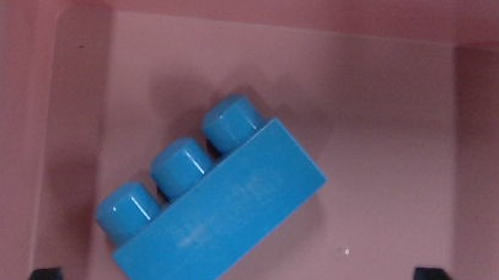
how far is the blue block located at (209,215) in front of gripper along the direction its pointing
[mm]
approx. 89 mm
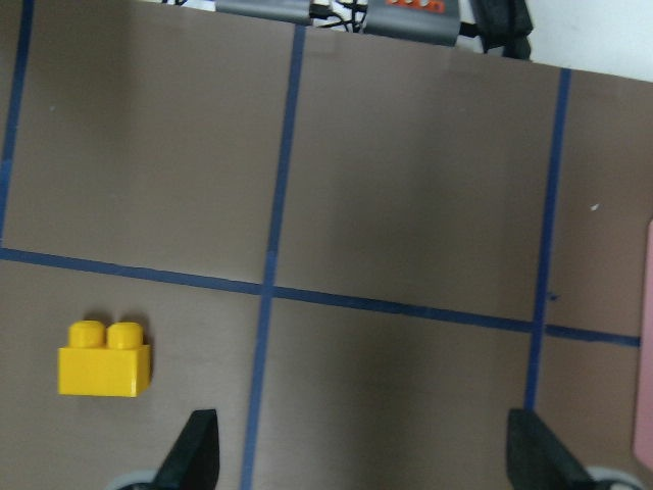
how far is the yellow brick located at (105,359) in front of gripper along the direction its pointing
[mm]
approx. 213 mm
